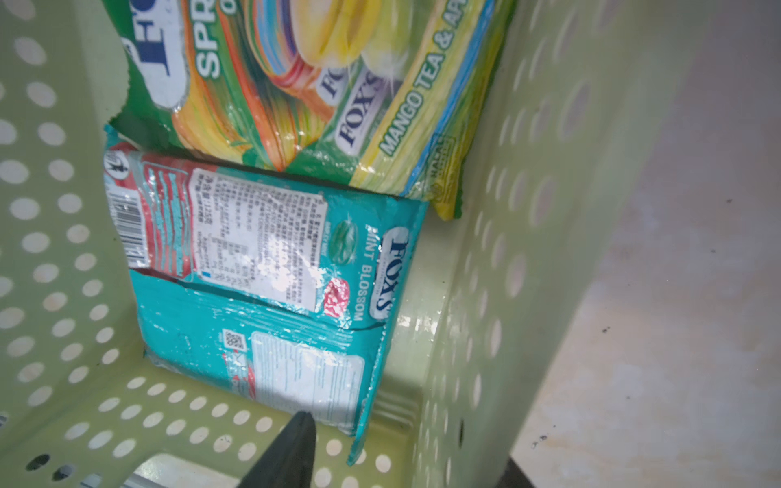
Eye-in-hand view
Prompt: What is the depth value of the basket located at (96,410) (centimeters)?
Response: approximately 15.5 centimetres

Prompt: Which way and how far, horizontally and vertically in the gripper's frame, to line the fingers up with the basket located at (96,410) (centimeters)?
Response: left: 16.6 centimetres, then down: 5.3 centimetres

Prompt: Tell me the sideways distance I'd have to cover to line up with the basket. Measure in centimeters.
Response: left: 16.6 centimetres

